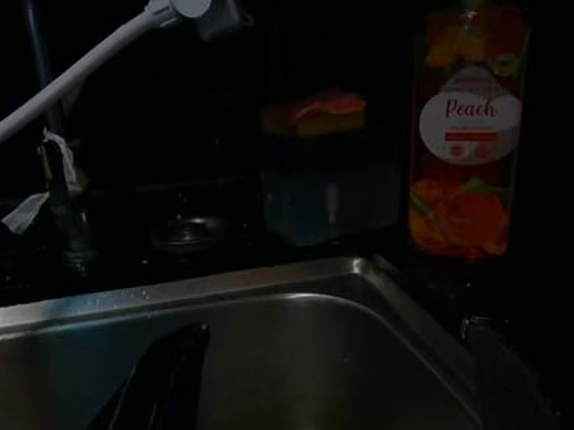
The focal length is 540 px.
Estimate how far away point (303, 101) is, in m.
0.490
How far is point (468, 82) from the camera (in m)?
0.421
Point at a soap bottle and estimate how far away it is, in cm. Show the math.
Position in the image: (470, 64)
Edge pixels: (414, 95), (520, 106)
Span in pixels = sqrt((520 - 414)^2 + (106 - 95)^2) = 107 px
Real span: about 8.3 cm
Depth = focal length * real span / span in pixels = 540 * 8.3 / 107 = 41.9 cm
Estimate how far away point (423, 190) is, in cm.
46.6
